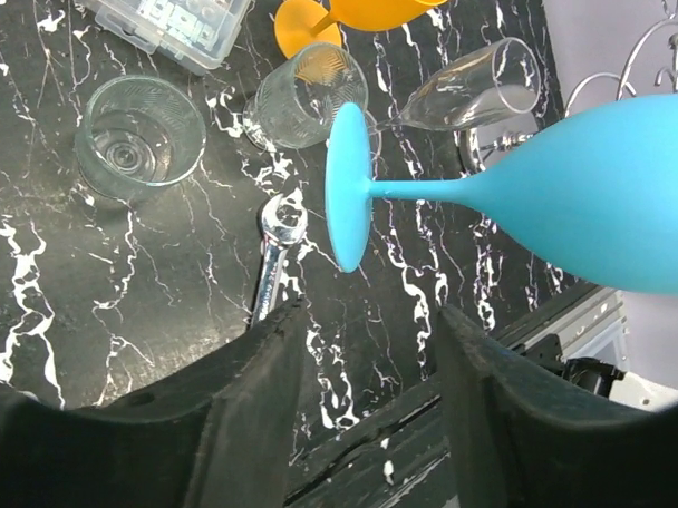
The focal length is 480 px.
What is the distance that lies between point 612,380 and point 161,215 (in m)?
0.49

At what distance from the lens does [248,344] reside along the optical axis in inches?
4.20

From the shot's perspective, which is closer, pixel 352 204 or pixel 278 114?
pixel 352 204

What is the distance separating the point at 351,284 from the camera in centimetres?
50.5

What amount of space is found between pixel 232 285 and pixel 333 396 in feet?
0.51

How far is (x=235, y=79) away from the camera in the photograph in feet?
1.46

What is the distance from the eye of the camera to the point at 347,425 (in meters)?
0.50

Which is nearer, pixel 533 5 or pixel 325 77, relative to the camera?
pixel 325 77

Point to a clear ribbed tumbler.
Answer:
[127, 149]

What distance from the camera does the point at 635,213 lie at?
0.507 ft

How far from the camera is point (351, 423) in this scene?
502mm

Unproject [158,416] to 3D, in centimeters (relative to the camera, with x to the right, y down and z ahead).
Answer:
(-2.3, 2.1, 6.5)

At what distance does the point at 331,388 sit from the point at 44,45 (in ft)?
1.24

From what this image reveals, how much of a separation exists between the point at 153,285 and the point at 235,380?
34.3cm

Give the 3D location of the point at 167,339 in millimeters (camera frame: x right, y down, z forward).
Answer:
(-140, 70, 408)

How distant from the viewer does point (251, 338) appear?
11.2cm

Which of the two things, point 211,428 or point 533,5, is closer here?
point 211,428

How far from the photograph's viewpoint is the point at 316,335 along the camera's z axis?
482 millimetres
